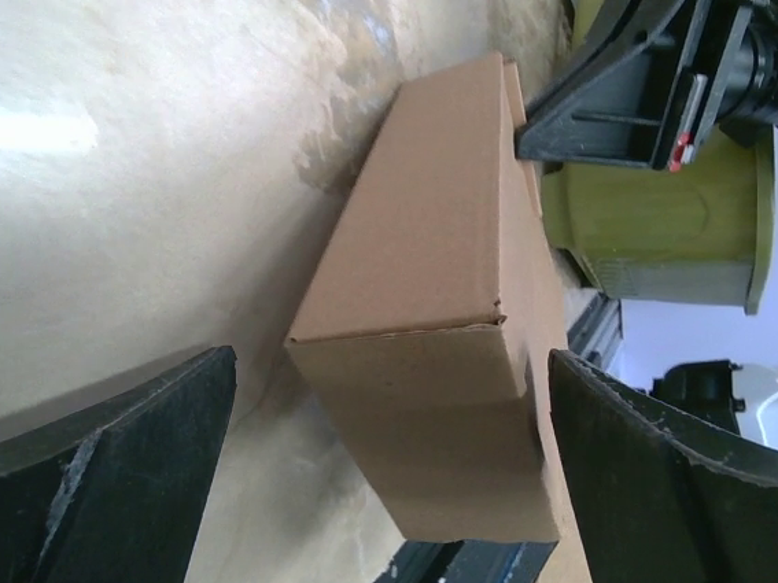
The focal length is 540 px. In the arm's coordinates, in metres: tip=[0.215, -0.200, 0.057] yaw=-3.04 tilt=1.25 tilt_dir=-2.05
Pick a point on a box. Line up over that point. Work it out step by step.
Box: at (427, 327)
Going straight down, the gripper lands at: (389, 361)
Gap right in the image: about -0.026 m, after correcting for the viewing angle (in raw pixels, the point is right of the landing spot)
Gap up in the image: about 0.011 m
Image right, in the arm's axes = (cos(yaw), sin(yaw)) = (cos(-3.04), sin(-3.04)) = (-0.995, -0.101)
Image up, in the arm's axes = (-sin(yaw), cos(yaw)) = (0.101, -0.995)
Move = gap right * image right + gap up * image up = -0.026 * (-0.995, -0.101) + 0.011 * (0.101, -0.995) = (0.027, -0.008) m
New position = tip + move = (0.215, -0.200) + (0.027, -0.008) = (0.242, -0.208) m
Distance to move = sqrt(0.027^2 + (-0.008)^2) = 0.028 m
Lined up before the move (within 0.02 m)? 0.028 >= 0.02, so no
